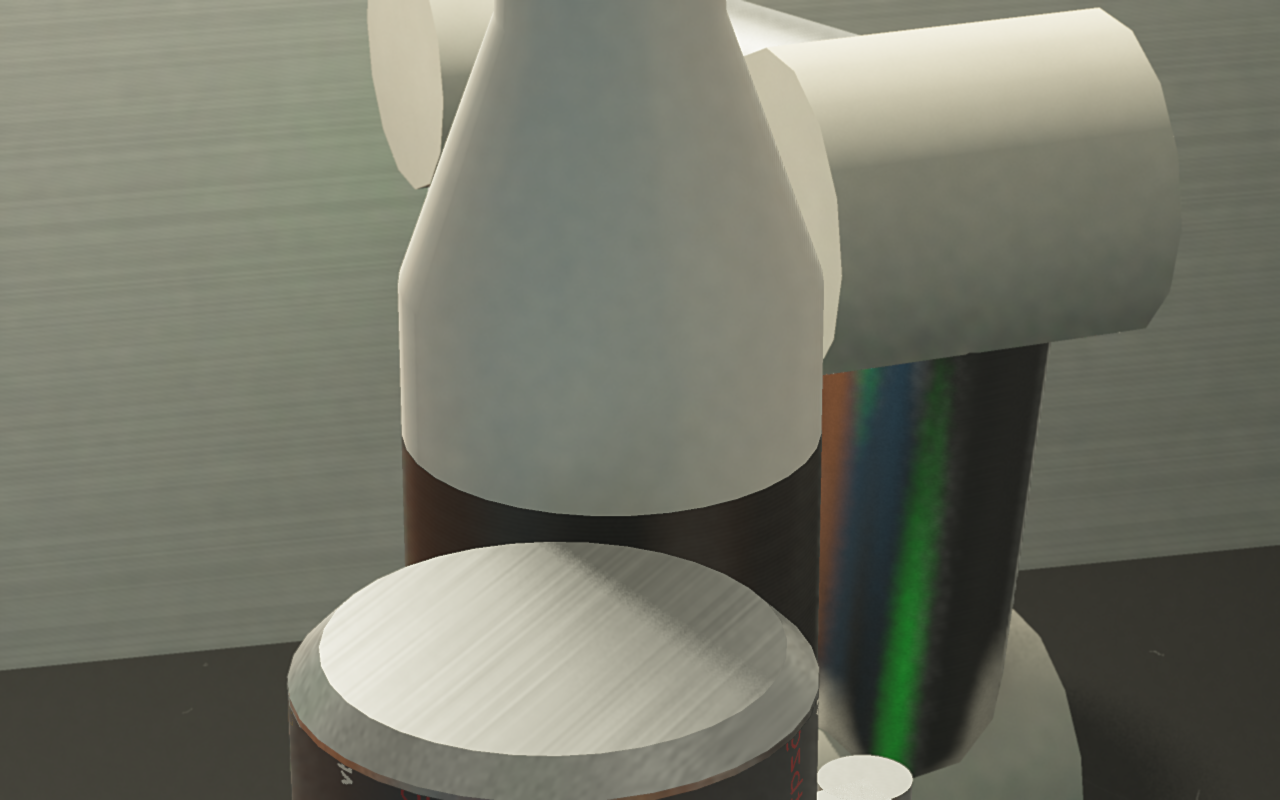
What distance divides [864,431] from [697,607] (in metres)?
0.723

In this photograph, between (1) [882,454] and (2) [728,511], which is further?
(1) [882,454]

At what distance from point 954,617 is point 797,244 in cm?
71.8

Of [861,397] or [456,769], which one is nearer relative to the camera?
[456,769]

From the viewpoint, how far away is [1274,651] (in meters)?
1.822

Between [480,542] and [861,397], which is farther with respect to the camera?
[861,397]

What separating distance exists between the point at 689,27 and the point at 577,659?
0.095m

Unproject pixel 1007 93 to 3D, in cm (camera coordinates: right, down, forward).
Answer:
(10.8, -9.0, 117.9)

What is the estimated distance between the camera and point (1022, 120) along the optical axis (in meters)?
1.176

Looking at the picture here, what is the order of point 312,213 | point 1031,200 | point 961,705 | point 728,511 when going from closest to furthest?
point 728,511 < point 1031,200 < point 961,705 < point 312,213

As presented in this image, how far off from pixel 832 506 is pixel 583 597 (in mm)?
742

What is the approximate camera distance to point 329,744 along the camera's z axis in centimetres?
48.3

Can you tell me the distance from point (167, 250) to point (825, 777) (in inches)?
41.79

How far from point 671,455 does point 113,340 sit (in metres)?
1.232

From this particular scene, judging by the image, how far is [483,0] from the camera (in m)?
1.503

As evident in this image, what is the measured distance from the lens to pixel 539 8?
1.765 ft

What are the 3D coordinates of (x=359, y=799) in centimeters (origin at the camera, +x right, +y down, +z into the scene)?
(-3.3, 4.8, 48.1)

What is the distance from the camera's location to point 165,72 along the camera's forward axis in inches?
67.42

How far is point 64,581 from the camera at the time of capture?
179.6 cm

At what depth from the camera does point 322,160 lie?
68.63 inches

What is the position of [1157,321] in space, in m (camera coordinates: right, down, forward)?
(0.239, -0.036, 1.862)

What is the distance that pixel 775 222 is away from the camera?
0.552m

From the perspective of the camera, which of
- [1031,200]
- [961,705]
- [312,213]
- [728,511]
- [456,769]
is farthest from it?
[312,213]
